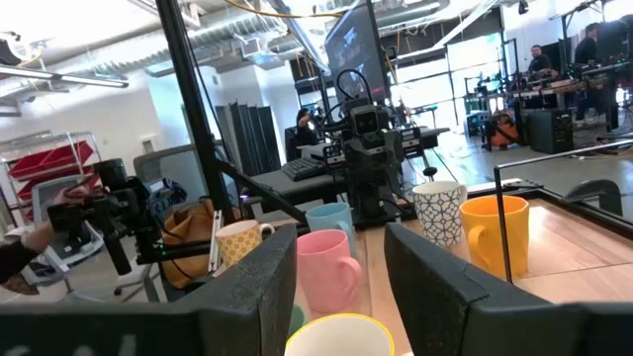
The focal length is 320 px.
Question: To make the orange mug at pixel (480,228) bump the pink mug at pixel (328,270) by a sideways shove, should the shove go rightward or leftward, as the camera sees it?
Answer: leftward

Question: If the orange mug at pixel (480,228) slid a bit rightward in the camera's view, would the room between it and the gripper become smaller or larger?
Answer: larger

